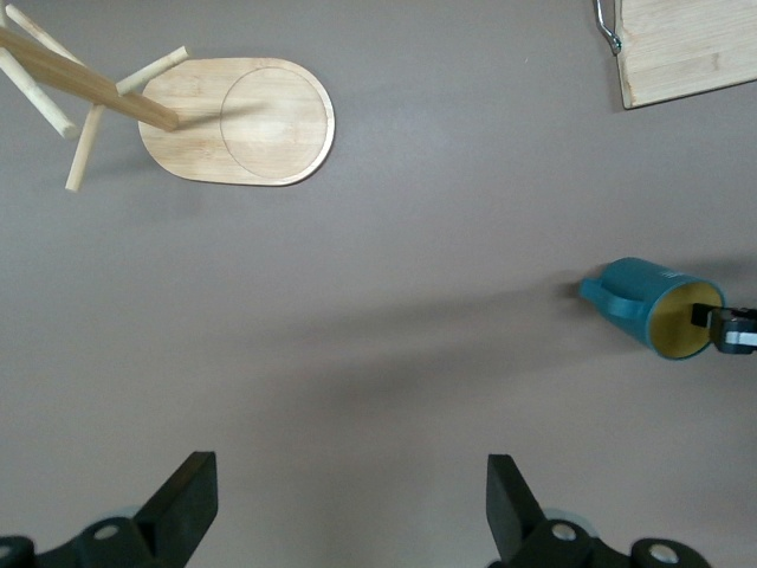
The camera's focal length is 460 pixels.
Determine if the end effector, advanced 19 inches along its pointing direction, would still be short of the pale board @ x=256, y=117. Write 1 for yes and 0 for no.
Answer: 0
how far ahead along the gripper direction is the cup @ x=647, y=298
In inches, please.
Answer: 10.7 inches.
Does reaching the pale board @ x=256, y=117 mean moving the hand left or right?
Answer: Left.
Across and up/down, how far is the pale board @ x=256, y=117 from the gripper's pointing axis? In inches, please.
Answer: 5.1 inches to the left, 8.7 inches up.
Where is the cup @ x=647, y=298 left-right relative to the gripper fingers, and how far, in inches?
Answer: 10.3 inches to the right.
